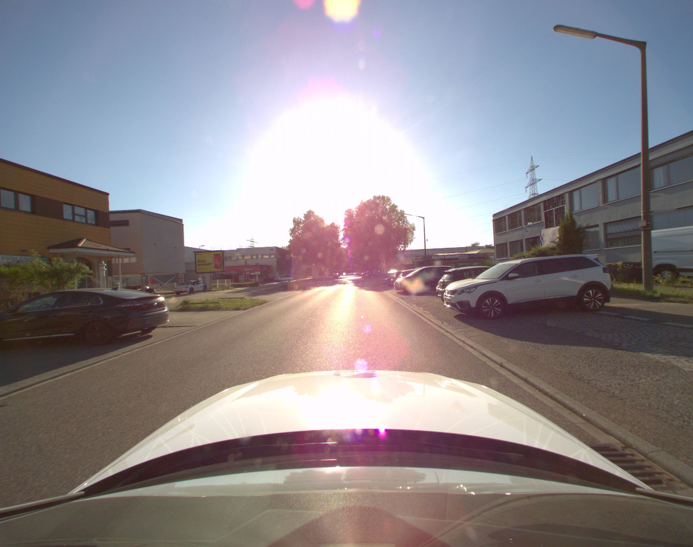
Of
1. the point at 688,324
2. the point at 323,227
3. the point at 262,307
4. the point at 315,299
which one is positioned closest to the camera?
the point at 688,324

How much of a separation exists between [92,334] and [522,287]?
11548mm

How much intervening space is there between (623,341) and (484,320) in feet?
9.39

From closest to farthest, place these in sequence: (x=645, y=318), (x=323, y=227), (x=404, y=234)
(x=645, y=318) < (x=404, y=234) < (x=323, y=227)

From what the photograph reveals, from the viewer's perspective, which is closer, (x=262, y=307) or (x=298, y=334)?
(x=298, y=334)

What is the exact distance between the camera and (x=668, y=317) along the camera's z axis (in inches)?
234

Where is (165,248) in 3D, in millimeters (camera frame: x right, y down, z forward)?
(-23377, -2911, 32552)

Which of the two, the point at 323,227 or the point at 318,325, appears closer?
the point at 318,325

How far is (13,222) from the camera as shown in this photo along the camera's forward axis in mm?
15534

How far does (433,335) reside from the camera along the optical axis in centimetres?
630

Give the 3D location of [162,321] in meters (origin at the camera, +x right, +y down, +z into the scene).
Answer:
(-5.63, 1.48, 7.74)

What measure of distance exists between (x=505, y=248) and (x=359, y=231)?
3702cm

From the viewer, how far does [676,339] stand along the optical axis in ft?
15.0

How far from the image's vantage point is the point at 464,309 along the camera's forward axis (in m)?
7.52

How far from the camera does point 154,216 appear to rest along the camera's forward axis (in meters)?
31.2

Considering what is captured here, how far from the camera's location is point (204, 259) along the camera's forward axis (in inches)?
1345

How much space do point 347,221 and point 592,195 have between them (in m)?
50.3

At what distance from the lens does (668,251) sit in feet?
38.7

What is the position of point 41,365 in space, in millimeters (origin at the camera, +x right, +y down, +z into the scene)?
(-6407, 1905, 5369)

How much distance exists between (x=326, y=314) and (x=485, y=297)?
5.46 metres

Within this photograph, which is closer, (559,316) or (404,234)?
(559,316)

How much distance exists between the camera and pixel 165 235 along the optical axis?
107 feet

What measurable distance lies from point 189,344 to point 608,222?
25.7 m
